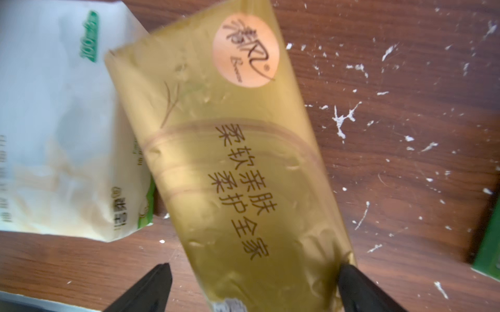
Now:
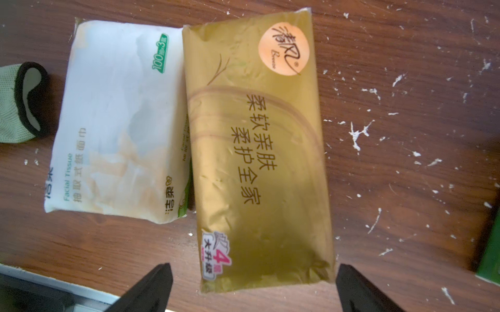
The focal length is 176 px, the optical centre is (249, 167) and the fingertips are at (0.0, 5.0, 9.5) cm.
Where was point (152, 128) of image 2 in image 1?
[87, 132]
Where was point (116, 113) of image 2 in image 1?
[39, 116]
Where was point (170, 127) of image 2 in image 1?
[111, 131]
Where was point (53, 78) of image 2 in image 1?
out of view
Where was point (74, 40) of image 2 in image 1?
out of view
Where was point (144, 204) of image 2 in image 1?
[86, 221]
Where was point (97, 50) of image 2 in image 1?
[10, 36]
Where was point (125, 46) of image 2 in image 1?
[44, 29]
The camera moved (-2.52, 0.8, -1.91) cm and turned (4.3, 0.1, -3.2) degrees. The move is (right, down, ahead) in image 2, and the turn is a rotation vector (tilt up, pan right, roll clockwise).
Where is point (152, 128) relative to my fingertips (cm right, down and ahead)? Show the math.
Match in image 1: (87, 132)
Lens distortion: small
Without the rotation = (87, 132) rotated by (-4.3, -0.1, 3.2) degrees = (90, 137)
Disparity in x = 90 − 152 = -62 px
Pixels from centre = 90 − 249 = -159 px
Depth = (focal length × move right − pixels from centre × move ahead) / disparity = (176 × (-2.52) − (-159) × (-1.91)) / (-62) = (-443.52 − 303.69) / (-62) = -747.21 / (-62) = 12.1 cm
Right of the camera ≈ -6.7 cm
Down from the camera ≈ -2.5 cm
From the fingertips = (right, down, depth) − fingertips = (-6.7, -2.5, 12.1) − (0.0, 5.0, 9.5) = (-6.7, -7.5, 2.6) cm
Between the fingers? no
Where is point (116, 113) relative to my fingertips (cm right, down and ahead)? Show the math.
Match in image 1: (39, 116)
Lens distortion: small
Without the rotation = (39, 116) rotated by (-4.3, -0.1, 3.2) degrees = (45, 119)
Disparity in x = 45 − 116 = -71 px
Pixels from centre = 45 − 249 = -204 px
Depth = (focal length × move right − pixels from centre × move ahead) / disparity = (176 × (-2.52) − (-204) × (-1.91)) / (-71) = (-443.52 − 389.64) / (-71) = -833.16 / (-71) = 11.7 cm
Right of the camera ≈ -9.0 cm
Down from the camera ≈ -3.4 cm
From the fingertips = (right, down, depth) − fingertips = (-9.0, -3.4, 11.7) − (0.0, 5.0, 9.5) = (-9.0, -8.4, 2.2) cm
Between the fingers? no
